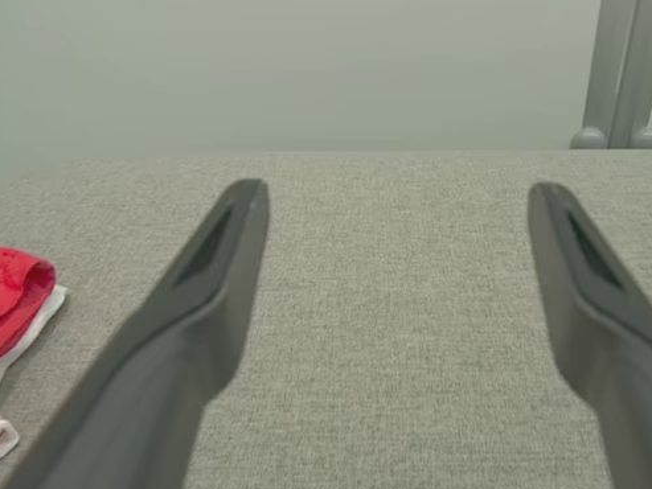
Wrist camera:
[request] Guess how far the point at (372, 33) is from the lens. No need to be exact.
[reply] 659 mm.
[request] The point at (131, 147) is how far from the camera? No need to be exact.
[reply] 771 mm.
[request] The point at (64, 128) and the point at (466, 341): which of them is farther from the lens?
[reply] The point at (64, 128).
